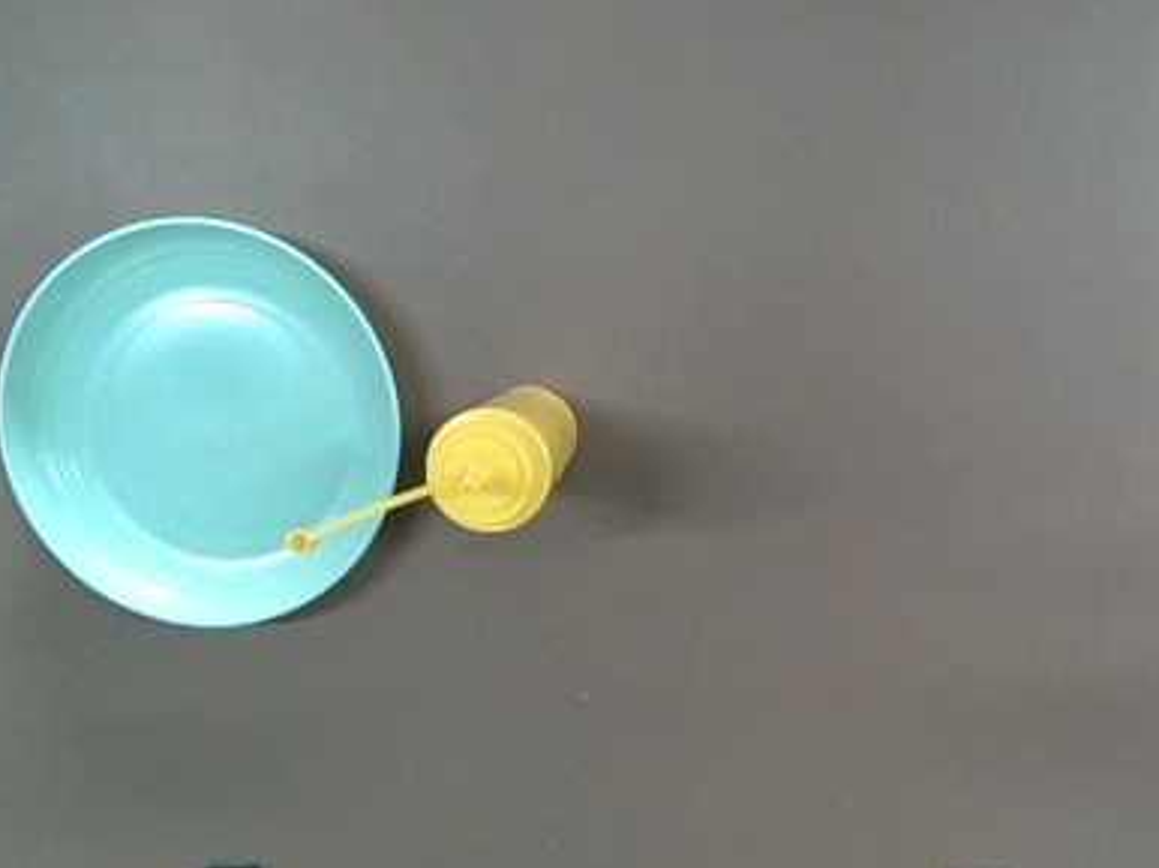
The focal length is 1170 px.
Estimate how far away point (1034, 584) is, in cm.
58.5
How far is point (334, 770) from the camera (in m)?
0.611
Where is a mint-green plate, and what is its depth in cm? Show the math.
Pixel: (193, 382)
Edge pixels: (198, 220), (198, 626)
Span in the image = 626 - 220 = 406 px
Physical span ≈ 19.8 cm
Depth = focal length * physical span / span in the image = 1170 * 19.8 / 406 = 57.1 cm
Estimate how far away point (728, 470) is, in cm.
57.9
